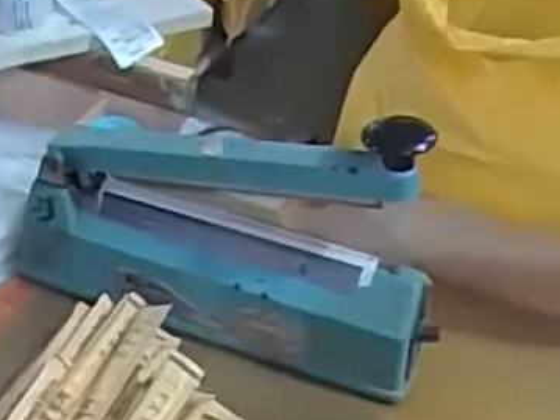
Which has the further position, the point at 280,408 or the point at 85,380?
the point at 280,408

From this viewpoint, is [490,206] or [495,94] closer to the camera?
[495,94]

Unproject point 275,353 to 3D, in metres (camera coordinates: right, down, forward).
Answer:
(-0.004, 0.101, 0.654)

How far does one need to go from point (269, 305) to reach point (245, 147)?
0.367 ft

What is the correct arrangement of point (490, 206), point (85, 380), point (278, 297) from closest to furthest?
1. point (85, 380)
2. point (278, 297)
3. point (490, 206)

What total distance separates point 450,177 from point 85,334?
28.8 centimetres

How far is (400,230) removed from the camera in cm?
74.0

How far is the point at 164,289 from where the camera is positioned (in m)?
0.666

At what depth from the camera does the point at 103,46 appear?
30.84 inches

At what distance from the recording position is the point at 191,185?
0.645 metres

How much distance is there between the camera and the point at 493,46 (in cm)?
58.9

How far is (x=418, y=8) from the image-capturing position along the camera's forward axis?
1.990ft

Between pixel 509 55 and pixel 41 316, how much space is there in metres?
0.375

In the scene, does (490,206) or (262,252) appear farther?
(490,206)

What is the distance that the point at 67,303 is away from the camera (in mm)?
677

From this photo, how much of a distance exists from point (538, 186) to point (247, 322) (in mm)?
227

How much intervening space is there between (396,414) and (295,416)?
7.0 centimetres

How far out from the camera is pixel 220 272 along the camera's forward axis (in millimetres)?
642

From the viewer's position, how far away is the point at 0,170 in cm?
73.8

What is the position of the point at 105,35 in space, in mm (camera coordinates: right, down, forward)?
(-151, -151, 782)

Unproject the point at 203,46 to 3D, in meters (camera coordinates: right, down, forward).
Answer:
(-0.134, -0.288, 1.608)

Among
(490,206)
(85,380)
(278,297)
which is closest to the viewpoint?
(85,380)

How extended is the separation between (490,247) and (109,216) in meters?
0.292
